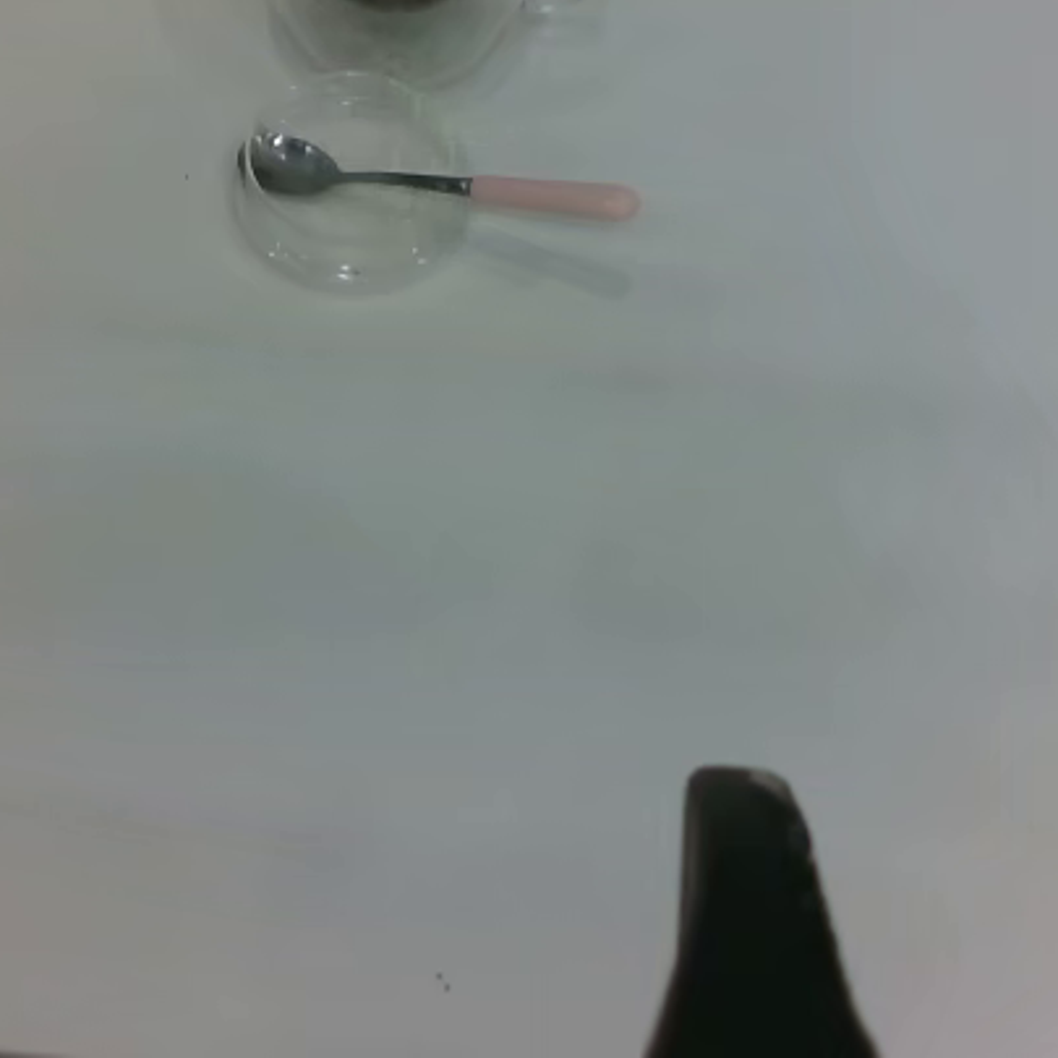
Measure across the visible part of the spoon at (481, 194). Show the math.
Actual span ≈ 14.2 cm
Edges: (248, 158), (627, 217)
Span in the image = √((627 − 248)² + (217 − 158)²) = 384 px
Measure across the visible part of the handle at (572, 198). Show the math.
Actual span ≈ 6.3 cm
Edges: (470, 186), (639, 206)
Span in the image = √((639 − 470)² + (206 − 186)²) = 170 px
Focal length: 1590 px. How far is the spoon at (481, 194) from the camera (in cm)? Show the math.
Depth = focal length × actual span / span in the image = 1590 × 14.2 / 384 = 58.8 cm
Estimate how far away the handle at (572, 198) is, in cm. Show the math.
Depth = focal length × actual span / span in the image = 1590 × 6.3 / 170 = 58.9 cm
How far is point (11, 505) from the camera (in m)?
0.520
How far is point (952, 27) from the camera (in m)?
0.640
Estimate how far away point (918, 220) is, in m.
0.592
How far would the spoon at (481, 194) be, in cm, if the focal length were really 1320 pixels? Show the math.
Depth = focal length × actual span / span in the image = 1320 × 14.2 / 384 = 48.8 cm
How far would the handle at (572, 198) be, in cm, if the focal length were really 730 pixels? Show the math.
Depth = focal length × actual span / span in the image = 730 × 6.3 / 170 = 27.1 cm
